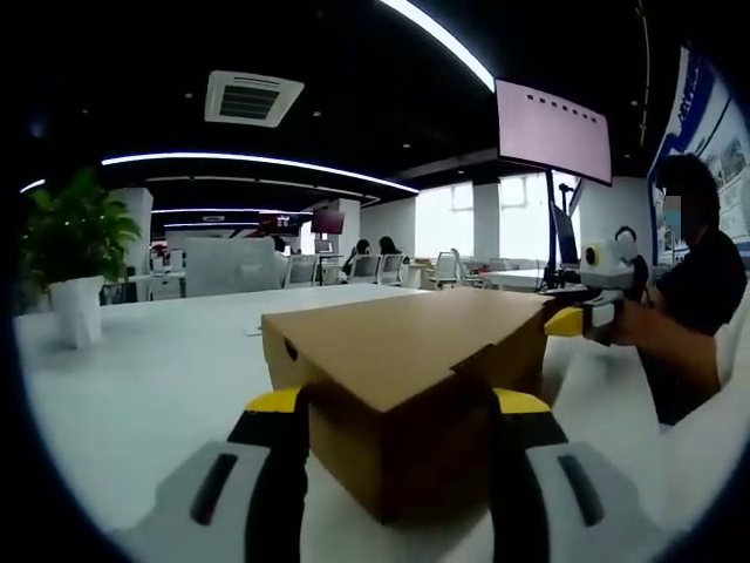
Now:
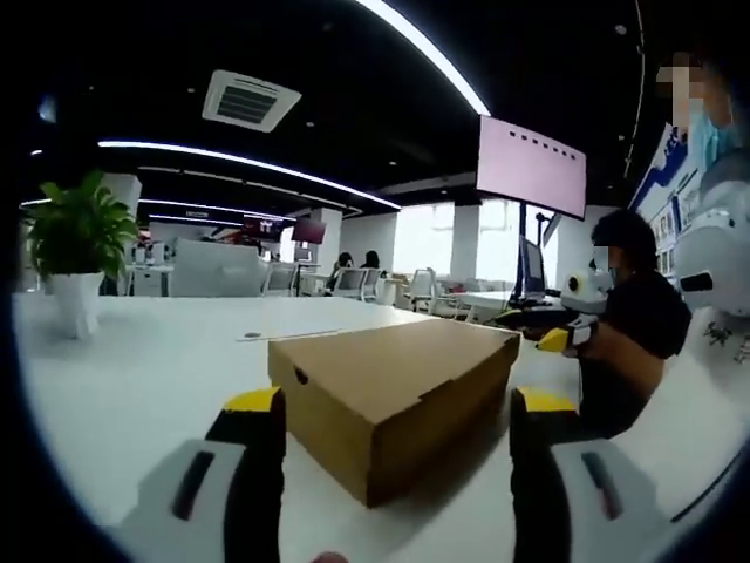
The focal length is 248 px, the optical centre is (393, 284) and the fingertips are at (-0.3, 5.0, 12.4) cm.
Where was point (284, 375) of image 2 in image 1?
[278, 356]
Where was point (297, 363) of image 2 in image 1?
[287, 335]
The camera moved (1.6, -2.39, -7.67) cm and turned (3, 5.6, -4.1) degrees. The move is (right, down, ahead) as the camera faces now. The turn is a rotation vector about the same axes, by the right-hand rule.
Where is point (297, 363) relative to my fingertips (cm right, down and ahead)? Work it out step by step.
Match in image 1: (287, 335)
Lens distortion: too large to triangulate
Depth by eye ≈ 18.0 cm
Right of the camera ≈ -7.7 cm
Down from the camera ≈ 6.3 cm
Offset = (right, down, depth) - fingertips = (-7.7, 6.3, 18.0) - (-0.3, 5.0, 12.4) = (-7.4, 1.3, 5.6) cm
If I closed now, would that point be between the fingertips? no
